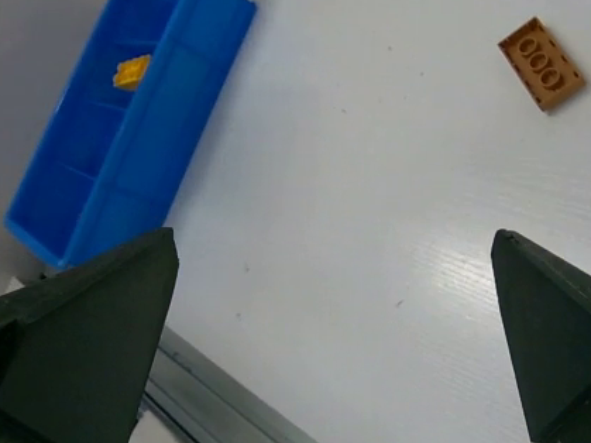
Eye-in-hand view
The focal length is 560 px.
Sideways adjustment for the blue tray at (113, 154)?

228 mm left

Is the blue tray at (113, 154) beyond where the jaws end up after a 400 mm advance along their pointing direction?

no

